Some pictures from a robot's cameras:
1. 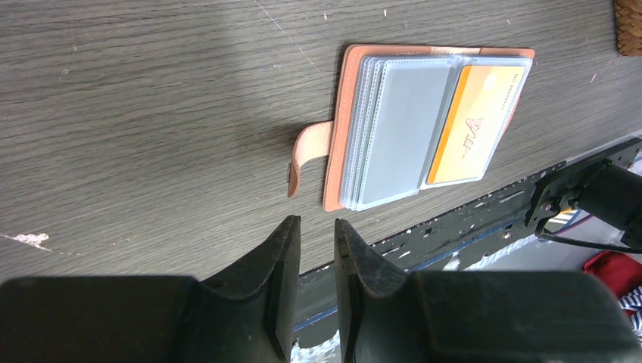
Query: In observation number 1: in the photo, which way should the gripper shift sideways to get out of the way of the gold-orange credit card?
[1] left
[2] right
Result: 1
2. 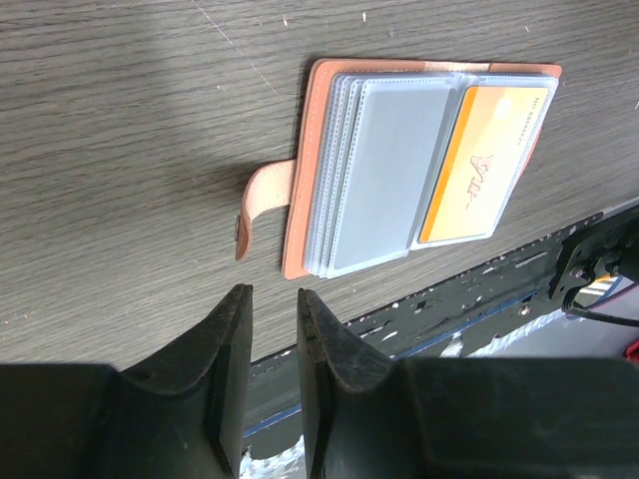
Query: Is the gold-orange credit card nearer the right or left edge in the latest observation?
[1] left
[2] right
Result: 2
